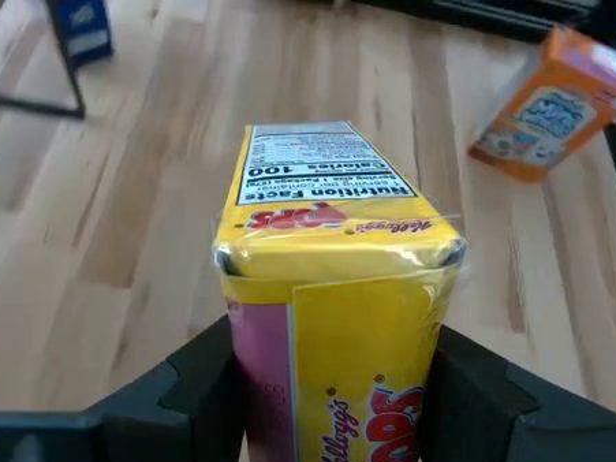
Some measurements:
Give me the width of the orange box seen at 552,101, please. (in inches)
About 3.1 inches.
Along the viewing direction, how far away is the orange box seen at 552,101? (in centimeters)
About 35.3 centimeters from the camera.
